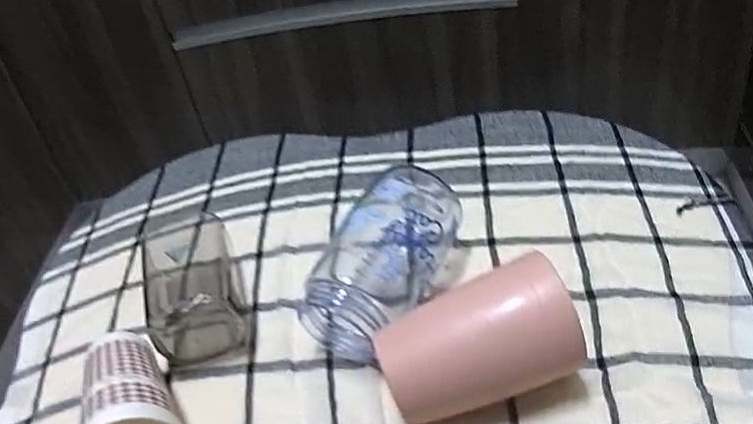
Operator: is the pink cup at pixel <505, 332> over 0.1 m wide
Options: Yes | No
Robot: No
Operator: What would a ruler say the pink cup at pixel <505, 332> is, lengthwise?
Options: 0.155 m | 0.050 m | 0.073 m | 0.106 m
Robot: 0.106 m
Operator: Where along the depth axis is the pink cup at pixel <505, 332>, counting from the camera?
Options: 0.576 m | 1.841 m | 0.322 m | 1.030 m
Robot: 0.322 m
